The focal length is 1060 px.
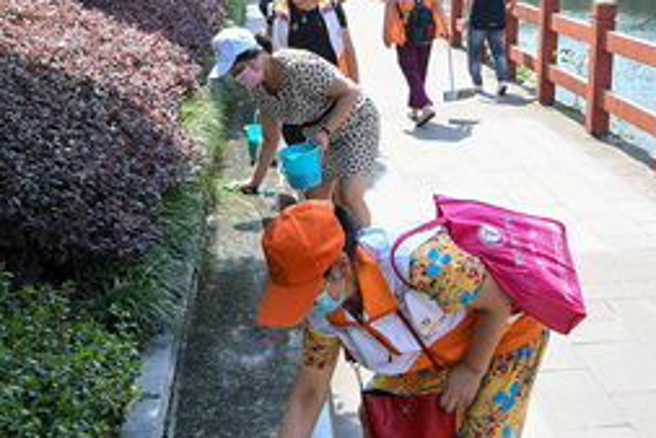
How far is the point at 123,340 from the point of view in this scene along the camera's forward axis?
12.6ft

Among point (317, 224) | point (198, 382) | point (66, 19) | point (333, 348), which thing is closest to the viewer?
point (317, 224)

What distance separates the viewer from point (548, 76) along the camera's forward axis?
1115 cm

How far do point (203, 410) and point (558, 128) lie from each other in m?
6.91

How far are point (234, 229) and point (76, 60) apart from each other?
131 centimetres

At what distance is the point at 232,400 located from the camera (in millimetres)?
4116

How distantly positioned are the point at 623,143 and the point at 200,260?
5097 mm

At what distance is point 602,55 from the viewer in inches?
371

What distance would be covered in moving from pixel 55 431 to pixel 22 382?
265mm

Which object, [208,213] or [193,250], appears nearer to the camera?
[193,250]

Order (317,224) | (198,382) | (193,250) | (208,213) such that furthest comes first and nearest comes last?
(208,213), (193,250), (198,382), (317,224)

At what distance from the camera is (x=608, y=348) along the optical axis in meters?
5.01

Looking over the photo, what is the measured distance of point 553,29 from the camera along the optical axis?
11.0 m

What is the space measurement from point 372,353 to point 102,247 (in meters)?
2.10

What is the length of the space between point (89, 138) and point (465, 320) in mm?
2969

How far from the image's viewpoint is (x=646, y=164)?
28.4 feet

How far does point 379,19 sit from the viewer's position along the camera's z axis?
20424 mm

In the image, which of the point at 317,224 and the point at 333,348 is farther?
the point at 333,348

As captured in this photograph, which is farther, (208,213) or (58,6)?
(58,6)

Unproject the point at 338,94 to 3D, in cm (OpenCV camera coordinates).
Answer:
(6, -58, 499)

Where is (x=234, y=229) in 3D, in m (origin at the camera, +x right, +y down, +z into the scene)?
(-0.55, 0.07, 6.53)

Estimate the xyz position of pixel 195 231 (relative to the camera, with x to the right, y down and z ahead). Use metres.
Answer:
(-0.65, 0.07, 5.45)

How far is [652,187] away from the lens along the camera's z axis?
7.87 meters
